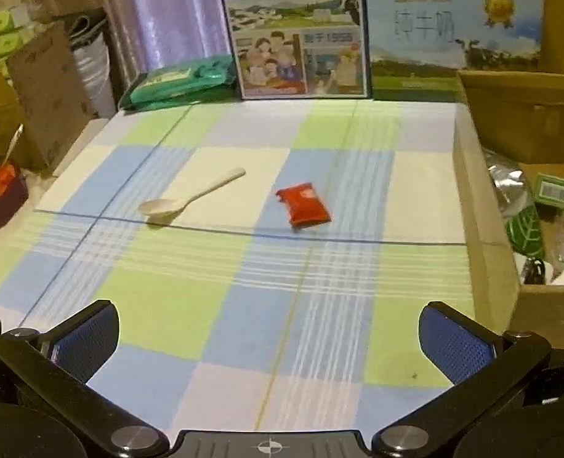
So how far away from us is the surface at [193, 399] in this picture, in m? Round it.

I'd estimate 0.37 m.

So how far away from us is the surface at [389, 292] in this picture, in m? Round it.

I'd estimate 0.44 m.

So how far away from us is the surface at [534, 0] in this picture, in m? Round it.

I'd estimate 0.54 m.

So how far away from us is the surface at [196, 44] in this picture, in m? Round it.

I'd estimate 1.72 m.

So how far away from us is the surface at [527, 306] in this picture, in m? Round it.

I'd estimate 0.26 m.

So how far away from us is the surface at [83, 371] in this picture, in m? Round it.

I'd estimate 0.10 m.

